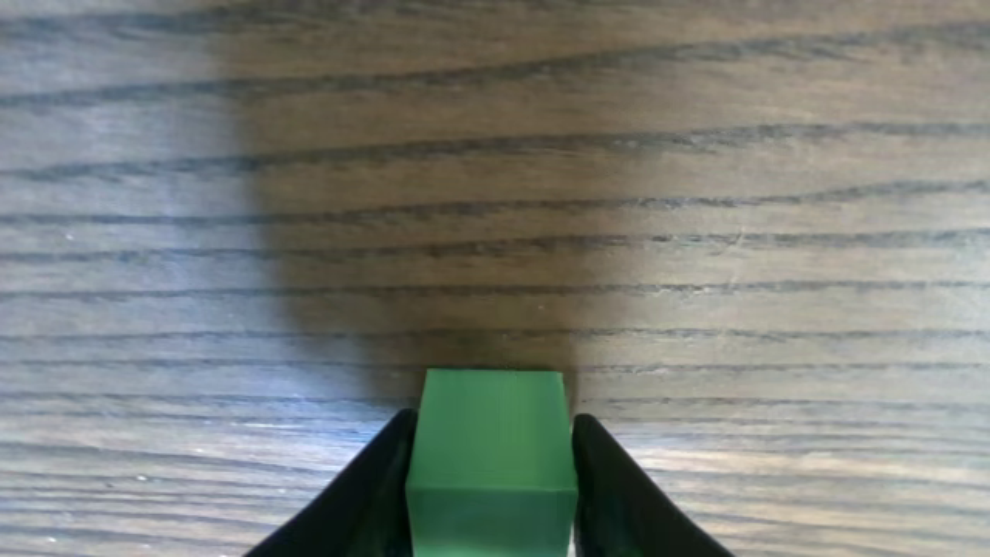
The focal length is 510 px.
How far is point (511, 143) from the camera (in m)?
0.077
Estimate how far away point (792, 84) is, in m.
0.072
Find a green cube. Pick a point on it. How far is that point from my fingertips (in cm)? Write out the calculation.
Where the fingertips would meet: at (494, 439), depth ≈ 9.9 cm
Green cube: at (492, 478), depth ≈ 7.5 cm
Ahead = object depth − fingertip depth = 7.5 − 9.9 = -2.4 cm
Right of the fingertips ≈ 0.0 cm
Down from the fingertips ≈ -0.1 cm
Distance = √(ahead² + right² + down²) = √((-2.4)² + 0.0² + (-0.1)²) = 2.4 cm
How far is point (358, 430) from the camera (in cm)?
10.7
